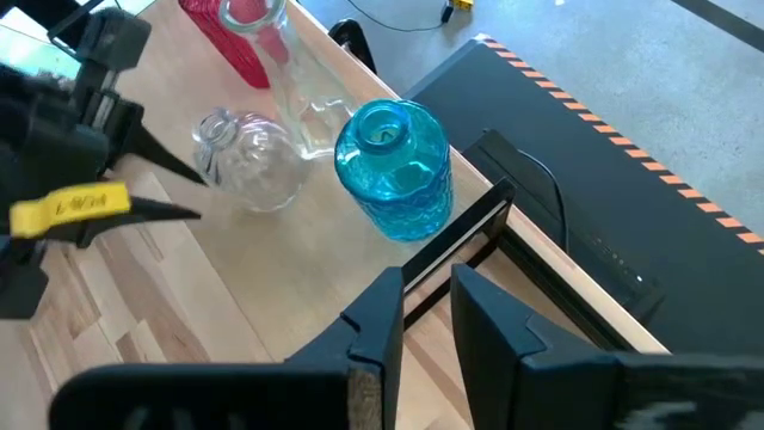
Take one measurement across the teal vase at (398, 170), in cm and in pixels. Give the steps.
True size: about 6.1 cm
Edge pixels: (336, 170), (450, 170)
Size in the image = 450 - 336 = 114 px
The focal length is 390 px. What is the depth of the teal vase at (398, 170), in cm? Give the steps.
Distance from the camera = focal length * true size / size in the image = 390 * 6.1 / 114 = 20.9 cm
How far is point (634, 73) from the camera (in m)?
1.322
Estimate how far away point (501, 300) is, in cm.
8.2
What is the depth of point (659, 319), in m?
1.042
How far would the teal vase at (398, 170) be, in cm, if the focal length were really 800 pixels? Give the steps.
Distance from the camera = focal length * true size / size in the image = 800 * 6.1 / 114 = 42.8 cm
